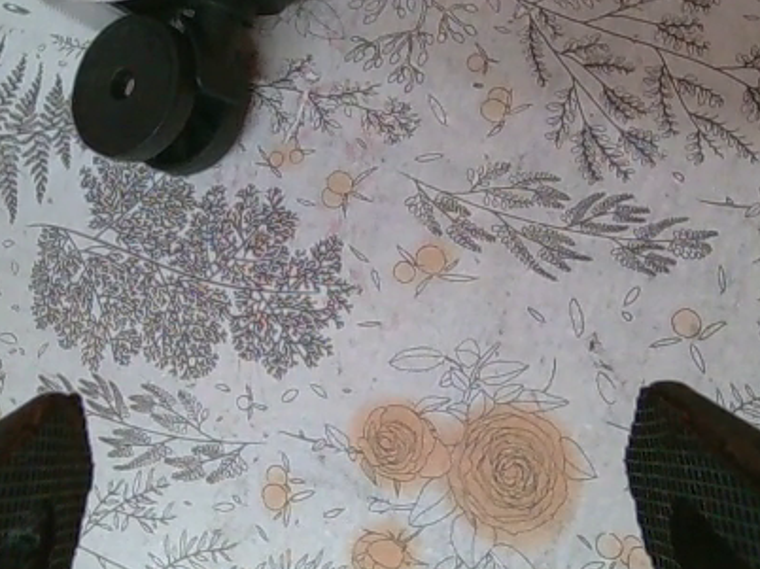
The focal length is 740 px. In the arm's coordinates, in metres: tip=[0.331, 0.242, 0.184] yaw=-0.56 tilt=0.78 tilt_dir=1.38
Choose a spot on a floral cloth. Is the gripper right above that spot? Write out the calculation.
Floral cloth: at (596, 133)
Spot straight below the gripper: (525, 382)
Offset right in the picture ≈ 0.032 m
Offset up in the picture ≈ 0.085 m
Picture right, in the arm's axes = (cos(yaw), sin(yaw)) = (cos(-0.56), sin(-0.56)) = (0.847, -0.531)
Picture up, in the arm's axes = (-sin(yaw), cos(yaw)) = (0.531, 0.847)
Move = offset right · picture right + offset up · picture up = 0.032 · (0.847, -0.531) + 0.085 · (0.531, 0.847) = (0.072, 0.055) m
Goal = tip + move = (0.331, 0.242) + (0.072, 0.055) = (0.403, 0.297) m
Length of the move = √(0.072² + 0.055²) = 0.091 m
Lined up (within 0.02 m)? 0.091 ≥ 0.02, so no
